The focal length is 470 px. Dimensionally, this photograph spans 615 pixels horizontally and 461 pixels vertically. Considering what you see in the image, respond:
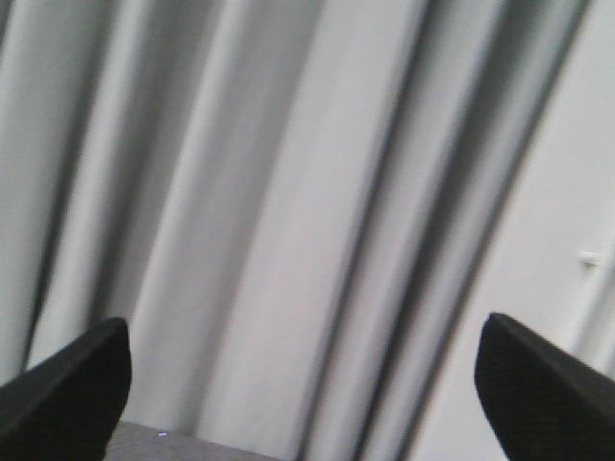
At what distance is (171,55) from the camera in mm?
569

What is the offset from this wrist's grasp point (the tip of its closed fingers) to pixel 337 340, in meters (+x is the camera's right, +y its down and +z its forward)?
(0.033, 0.121, 0.484)

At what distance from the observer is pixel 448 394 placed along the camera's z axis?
0.60 meters

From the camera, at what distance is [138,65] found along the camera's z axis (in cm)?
53.8

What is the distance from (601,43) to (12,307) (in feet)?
2.46

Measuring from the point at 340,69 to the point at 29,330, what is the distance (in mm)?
499

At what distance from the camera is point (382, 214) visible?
22.69 inches

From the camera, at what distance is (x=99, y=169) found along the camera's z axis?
0.55m

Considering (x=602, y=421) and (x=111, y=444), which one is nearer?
(x=602, y=421)

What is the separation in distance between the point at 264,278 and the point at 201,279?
0.254 ft

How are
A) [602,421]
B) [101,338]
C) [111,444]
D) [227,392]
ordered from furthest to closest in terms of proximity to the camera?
[227,392] → [111,444] → [101,338] → [602,421]

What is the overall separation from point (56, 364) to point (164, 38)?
53.9 cm

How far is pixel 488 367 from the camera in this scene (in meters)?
0.11

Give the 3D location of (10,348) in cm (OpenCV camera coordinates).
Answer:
(-37.1, 15.8, 58.5)

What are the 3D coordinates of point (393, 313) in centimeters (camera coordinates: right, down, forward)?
(10.4, 11.7, 59.1)

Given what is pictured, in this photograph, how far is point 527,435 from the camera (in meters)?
0.10

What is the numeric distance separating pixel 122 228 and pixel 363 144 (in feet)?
1.04

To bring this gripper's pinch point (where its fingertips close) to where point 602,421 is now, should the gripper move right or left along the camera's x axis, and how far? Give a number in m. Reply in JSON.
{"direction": "right", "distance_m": 0.045}

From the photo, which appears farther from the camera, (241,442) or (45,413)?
(241,442)

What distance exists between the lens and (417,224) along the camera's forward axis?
1.861ft

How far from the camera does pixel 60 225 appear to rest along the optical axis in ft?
1.95

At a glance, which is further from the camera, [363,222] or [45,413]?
[363,222]

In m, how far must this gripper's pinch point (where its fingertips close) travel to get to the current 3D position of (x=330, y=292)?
0.46

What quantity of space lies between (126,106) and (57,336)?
0.960 ft

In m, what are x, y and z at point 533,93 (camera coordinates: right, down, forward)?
(0.255, -0.145, 0.543)

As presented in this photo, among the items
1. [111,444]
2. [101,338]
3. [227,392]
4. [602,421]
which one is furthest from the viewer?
[227,392]

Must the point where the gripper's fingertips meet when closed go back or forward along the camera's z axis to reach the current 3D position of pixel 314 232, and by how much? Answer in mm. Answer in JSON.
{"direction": "forward", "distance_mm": 454}
